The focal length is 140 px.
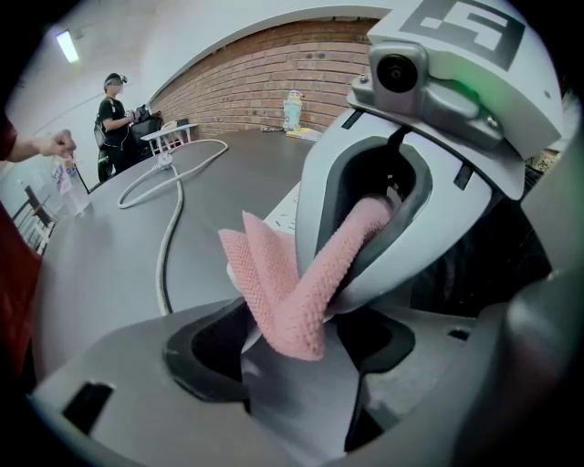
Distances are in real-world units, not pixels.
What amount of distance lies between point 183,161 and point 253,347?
0.45 meters

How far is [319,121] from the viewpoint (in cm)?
64.5

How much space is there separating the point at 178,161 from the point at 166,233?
0.32m

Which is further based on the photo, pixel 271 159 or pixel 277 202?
pixel 271 159

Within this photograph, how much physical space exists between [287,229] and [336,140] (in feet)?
0.27

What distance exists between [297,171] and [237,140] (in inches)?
14.52

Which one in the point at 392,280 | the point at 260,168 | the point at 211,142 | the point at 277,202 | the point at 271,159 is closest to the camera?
the point at 392,280

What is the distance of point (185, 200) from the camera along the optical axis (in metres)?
0.19

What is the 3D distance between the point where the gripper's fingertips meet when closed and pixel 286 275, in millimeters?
32

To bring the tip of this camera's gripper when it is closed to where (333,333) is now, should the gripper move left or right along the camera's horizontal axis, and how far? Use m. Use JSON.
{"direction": "right", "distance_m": 0.025}

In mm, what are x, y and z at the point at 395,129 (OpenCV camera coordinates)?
(65, -64, 62)

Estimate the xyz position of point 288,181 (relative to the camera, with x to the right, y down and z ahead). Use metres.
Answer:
(-0.007, -0.092, 0.247)

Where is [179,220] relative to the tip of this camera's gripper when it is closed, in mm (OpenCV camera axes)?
(-164, -69, 48)

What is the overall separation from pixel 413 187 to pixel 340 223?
0.160ft

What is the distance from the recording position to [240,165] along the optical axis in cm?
28.8

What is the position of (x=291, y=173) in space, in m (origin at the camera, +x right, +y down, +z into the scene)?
(-0.002, -0.121, 0.274)

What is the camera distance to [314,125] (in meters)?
0.67

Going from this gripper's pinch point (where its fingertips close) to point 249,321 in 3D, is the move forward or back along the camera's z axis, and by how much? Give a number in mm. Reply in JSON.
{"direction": "back", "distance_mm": 41}

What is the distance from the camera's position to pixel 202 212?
17.3 centimetres

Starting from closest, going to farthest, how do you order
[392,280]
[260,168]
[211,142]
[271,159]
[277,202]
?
1. [392,280]
2. [277,202]
3. [260,168]
4. [271,159]
5. [211,142]

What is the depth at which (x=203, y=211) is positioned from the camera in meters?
0.17

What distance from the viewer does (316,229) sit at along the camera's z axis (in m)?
0.09

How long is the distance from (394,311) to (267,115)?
113.8cm

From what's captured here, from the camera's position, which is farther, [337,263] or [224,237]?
[224,237]

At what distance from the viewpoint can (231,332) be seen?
47 millimetres

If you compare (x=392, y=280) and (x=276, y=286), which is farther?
(x=276, y=286)

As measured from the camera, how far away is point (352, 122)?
7.9 cm
